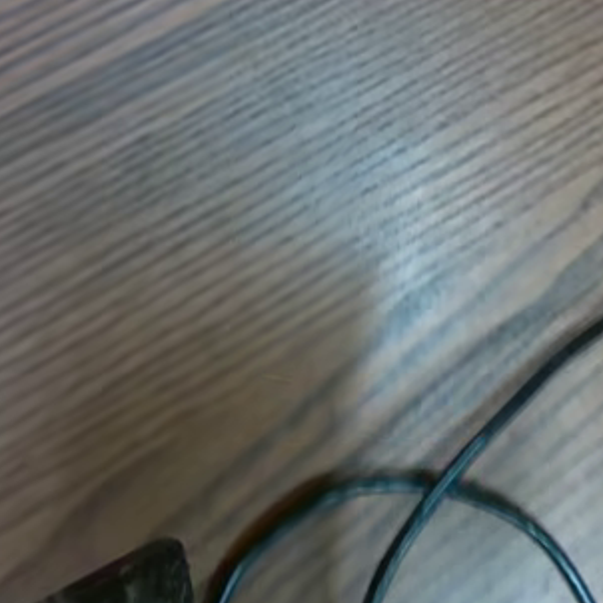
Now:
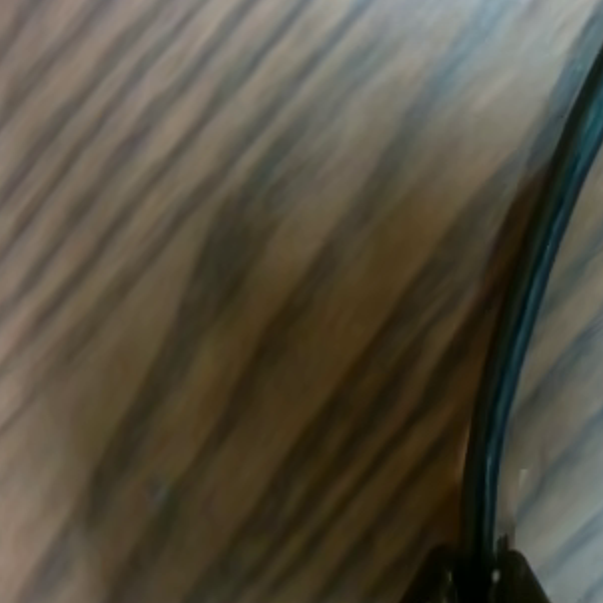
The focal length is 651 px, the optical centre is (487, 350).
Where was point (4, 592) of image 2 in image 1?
[221, 454]
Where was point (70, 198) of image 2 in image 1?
[342, 270]
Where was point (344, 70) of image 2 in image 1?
[475, 253]
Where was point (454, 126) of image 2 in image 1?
[512, 286]
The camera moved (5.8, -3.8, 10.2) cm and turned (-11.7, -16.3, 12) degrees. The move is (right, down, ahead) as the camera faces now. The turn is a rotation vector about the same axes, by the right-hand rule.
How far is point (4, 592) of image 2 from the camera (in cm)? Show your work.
In image 1: (221, 454)
Lens distortion: too large to triangulate
Depth by eye ≈ 10.0 cm
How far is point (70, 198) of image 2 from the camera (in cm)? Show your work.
In image 1: (342, 270)
Lens distortion: small
With the camera's turn undone = (342, 270) rotated by (11.7, 16.3, -12) degrees = (499, 147)
Parallax in x = 499 − 70 = 429 px
Pixels from centre = 499 − 487 = 12 px
Depth = (focal length × move right − pixels from centre × move ahead) ÷ parallax = (651 × 5.8 − 12 × 10.2) ÷ 429 = (3775.8 − 122.4) ÷ 429 = 3653.4 ÷ 429 = 8.5 cm
